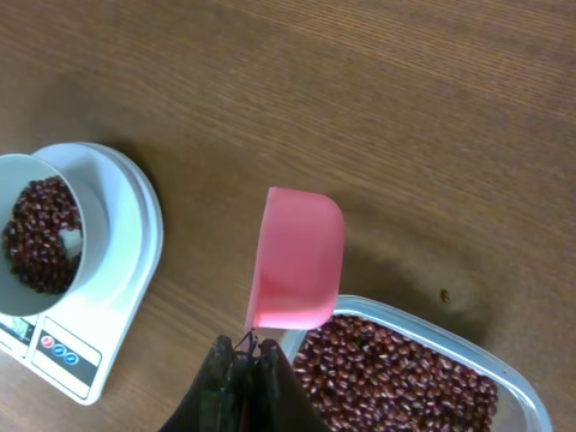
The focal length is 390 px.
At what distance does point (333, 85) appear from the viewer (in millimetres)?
316

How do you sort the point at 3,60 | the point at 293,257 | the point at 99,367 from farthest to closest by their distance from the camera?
the point at 3,60
the point at 99,367
the point at 293,257

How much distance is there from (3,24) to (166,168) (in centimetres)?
23.2

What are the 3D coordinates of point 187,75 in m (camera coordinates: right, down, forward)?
(-0.088, -0.124, 0.334)

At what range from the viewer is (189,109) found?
13.17 inches

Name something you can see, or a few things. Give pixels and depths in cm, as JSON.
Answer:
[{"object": "tub", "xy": [473, 351], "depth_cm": 23.8}, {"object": "single stray bean", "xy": [445, 294], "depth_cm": 30.5}, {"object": "pink scoop", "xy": [295, 258], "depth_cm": 12.0}]

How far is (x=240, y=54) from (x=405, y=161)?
0.531ft

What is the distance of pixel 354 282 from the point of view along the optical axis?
0.316 metres

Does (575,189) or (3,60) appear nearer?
(575,189)

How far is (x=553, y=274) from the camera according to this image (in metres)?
0.296

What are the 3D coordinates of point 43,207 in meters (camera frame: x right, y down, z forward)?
(-0.200, -0.007, 0.302)

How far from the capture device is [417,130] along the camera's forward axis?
1.010ft

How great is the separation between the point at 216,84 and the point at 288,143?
82mm

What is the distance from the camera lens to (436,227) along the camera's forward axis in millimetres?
307

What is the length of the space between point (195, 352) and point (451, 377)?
0.203 metres

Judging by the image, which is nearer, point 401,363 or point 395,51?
point 401,363

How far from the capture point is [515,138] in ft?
0.978

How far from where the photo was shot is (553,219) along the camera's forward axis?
0.970 feet
